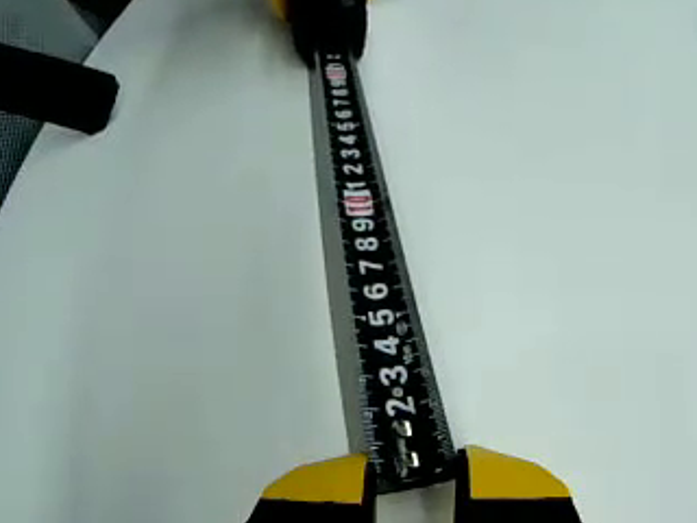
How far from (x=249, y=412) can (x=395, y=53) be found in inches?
8.73

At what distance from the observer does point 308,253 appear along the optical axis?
177 mm

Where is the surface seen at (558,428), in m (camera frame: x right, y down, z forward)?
(0.065, 0.055, 0.130)

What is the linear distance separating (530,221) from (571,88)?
0.376ft

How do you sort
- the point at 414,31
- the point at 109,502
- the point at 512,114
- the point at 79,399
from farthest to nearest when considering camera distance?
the point at 414,31 → the point at 512,114 → the point at 79,399 → the point at 109,502

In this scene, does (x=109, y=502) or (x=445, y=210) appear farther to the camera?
(x=445, y=210)

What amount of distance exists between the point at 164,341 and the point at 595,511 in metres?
0.156

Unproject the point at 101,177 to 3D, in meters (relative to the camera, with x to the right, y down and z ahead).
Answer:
(-0.132, -0.040, 0.215)

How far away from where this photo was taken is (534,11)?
29.5cm

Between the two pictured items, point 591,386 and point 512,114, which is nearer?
point 591,386

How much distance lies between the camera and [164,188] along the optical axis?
8.10 inches

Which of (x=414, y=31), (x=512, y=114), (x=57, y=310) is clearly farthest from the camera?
(x=414, y=31)

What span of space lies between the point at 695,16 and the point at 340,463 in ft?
1.612

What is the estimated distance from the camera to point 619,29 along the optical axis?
280 millimetres

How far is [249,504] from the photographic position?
12.5cm

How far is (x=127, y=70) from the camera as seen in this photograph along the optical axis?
285 mm

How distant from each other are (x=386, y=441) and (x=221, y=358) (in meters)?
0.065

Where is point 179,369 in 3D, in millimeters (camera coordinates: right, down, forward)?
(-60, 38, 152)

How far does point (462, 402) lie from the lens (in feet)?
0.456

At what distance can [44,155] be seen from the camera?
0.769ft

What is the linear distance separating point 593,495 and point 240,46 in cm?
31.4

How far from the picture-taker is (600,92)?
0.230 meters
